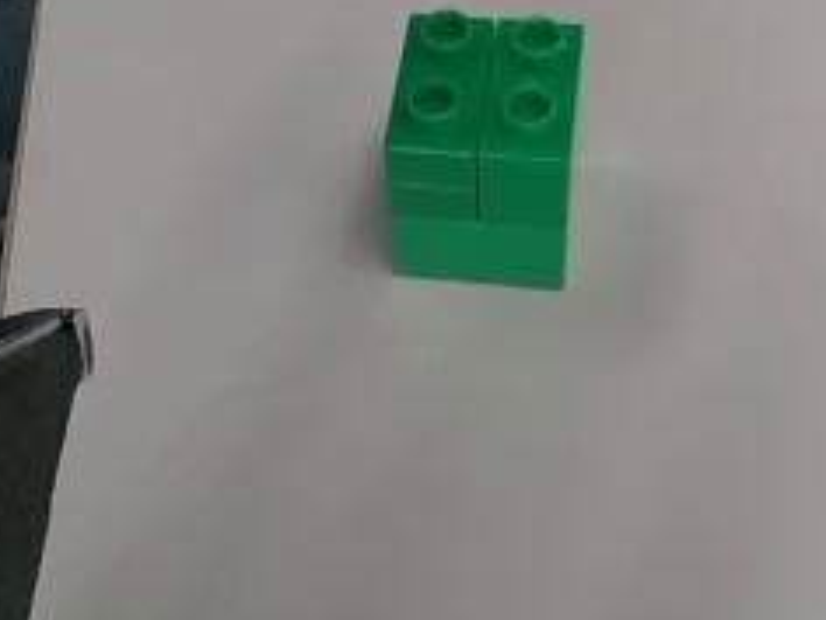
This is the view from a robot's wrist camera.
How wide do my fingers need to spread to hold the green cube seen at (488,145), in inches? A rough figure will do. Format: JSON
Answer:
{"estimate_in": 1}
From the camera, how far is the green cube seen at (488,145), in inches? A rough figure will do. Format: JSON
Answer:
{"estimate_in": 9}
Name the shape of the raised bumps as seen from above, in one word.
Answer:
Round
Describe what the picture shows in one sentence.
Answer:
A small stack of green toy bricks sits on a plain light grey surface, with part of a dark object at the left edge.
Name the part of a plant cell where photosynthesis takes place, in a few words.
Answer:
The chloroplast
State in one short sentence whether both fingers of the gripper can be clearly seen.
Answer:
No, both fingers can't be clearly seen.
